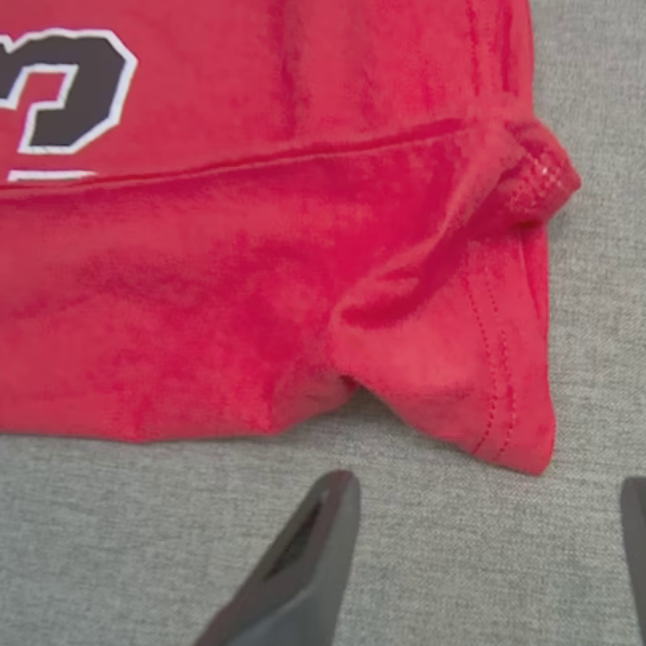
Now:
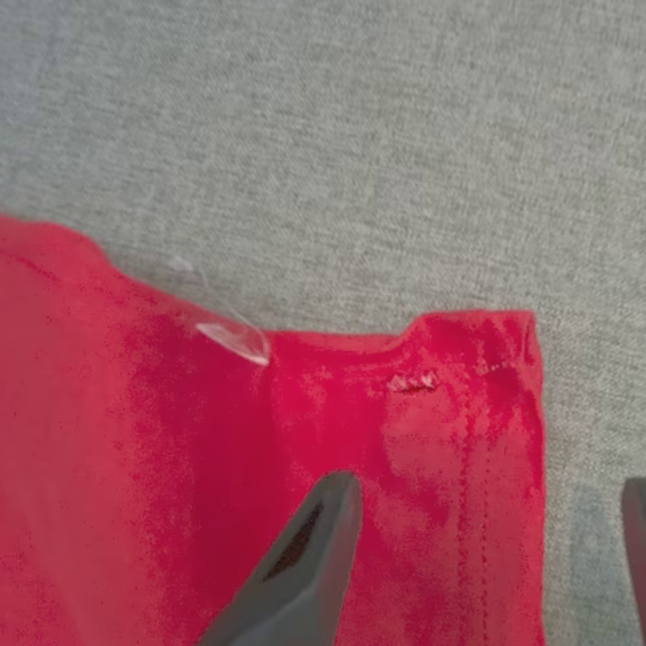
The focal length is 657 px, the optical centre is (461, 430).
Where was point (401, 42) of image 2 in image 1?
out of view
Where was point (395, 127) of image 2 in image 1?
out of view
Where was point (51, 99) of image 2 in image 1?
out of view
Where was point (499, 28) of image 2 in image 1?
out of view
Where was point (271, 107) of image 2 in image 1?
out of view
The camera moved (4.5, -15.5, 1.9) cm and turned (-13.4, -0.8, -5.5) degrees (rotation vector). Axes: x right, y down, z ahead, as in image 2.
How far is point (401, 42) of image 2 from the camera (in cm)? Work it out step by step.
Match in image 1: out of view, so can't triangulate
Estimated depth ≈ 15.5 cm
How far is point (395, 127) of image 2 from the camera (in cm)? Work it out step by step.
Match in image 1: out of view, so can't triangulate
Estimated depth ≈ 15.2 cm
